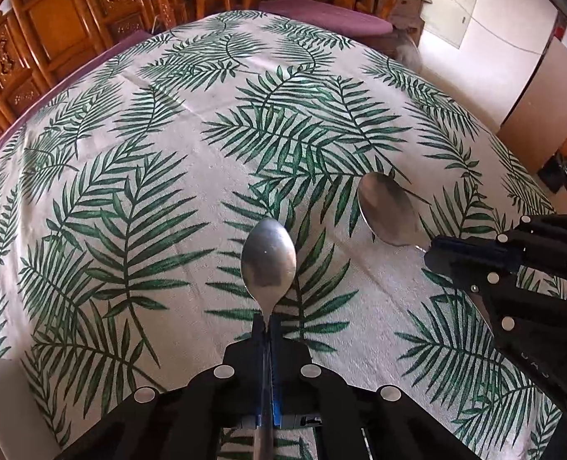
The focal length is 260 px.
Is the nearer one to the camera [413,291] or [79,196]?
[413,291]

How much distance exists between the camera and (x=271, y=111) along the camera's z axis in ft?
0.670

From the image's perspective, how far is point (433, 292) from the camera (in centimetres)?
13.7

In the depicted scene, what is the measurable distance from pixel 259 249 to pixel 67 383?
0.156 m

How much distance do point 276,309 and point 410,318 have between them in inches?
3.10

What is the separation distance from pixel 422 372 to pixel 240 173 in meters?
0.172

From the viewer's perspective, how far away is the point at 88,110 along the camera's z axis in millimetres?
225

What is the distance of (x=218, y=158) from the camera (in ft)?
0.582

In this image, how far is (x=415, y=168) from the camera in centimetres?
18.3

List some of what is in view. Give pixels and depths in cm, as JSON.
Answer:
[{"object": "slim steel spoon", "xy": [269, 257], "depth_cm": 13.7}]

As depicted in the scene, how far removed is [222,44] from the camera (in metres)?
0.289

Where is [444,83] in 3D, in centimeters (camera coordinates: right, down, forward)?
(101.8, -95.0, 118.0)

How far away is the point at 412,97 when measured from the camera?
9.47 inches

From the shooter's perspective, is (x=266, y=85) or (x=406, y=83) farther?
(x=406, y=83)

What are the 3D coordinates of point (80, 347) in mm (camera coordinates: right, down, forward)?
(-127, 70, 109)

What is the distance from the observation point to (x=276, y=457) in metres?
0.091

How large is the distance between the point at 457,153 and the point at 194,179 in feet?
0.778

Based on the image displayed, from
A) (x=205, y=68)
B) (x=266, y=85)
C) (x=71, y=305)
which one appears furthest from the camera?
(x=205, y=68)
